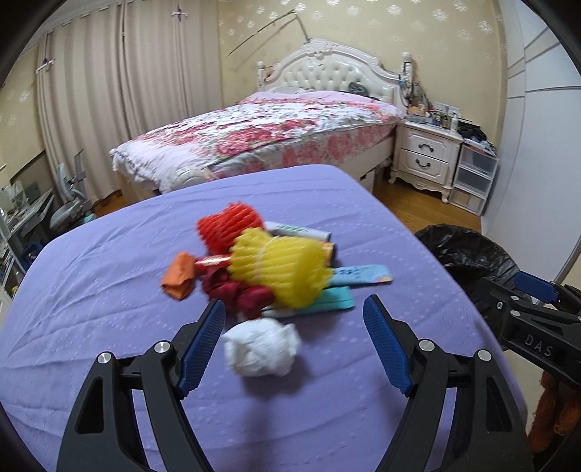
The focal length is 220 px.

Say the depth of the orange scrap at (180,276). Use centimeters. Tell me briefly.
Approximately 19.6 cm.

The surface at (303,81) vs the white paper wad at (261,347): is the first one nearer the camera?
no

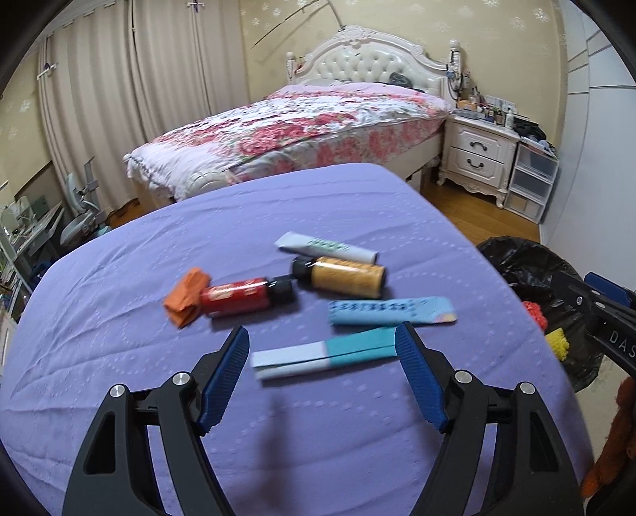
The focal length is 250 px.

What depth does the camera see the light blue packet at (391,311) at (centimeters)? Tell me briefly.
About 15.5 cm from the camera.

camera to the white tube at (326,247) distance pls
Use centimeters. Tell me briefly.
It's roughly 20.2 cm from the lens.

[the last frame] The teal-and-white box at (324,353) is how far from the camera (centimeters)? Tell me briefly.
It's roughly 13.7 cm from the lens.

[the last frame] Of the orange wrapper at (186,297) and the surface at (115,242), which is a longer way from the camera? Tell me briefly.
The surface at (115,242) is the farther one.

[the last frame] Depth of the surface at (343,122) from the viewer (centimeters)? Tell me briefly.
71.6 cm from the camera.

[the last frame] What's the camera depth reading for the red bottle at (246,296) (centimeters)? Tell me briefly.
Approximately 16.4 cm.

